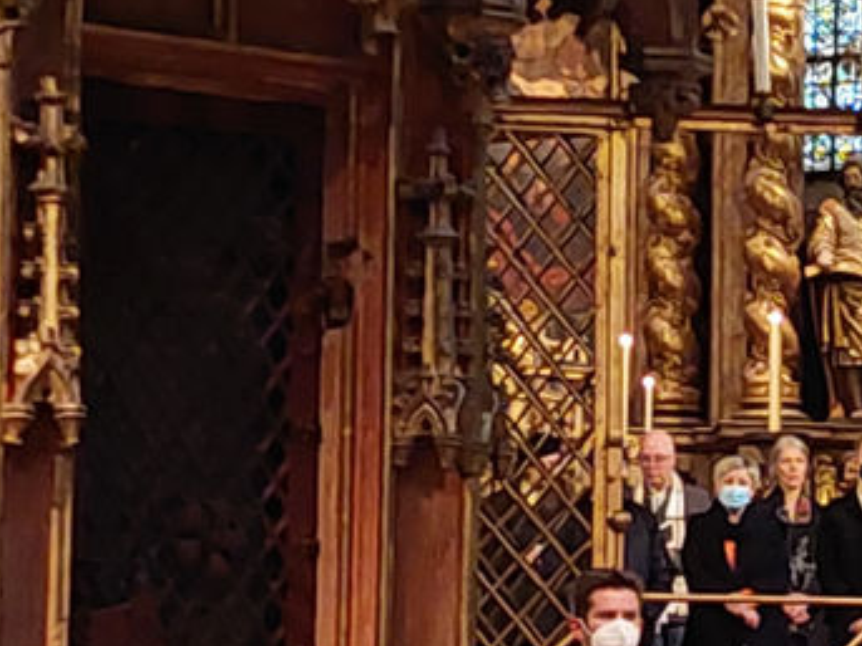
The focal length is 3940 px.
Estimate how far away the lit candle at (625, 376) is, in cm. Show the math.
Edge pixels: (625, 331), (625, 434)
True size ≈ 35.7 cm
Size in pixels = 434 − 331 = 103 px
Depth = focal length × true size / size in pixels = 3940 × 35.7 / 103 = 1365.6 cm
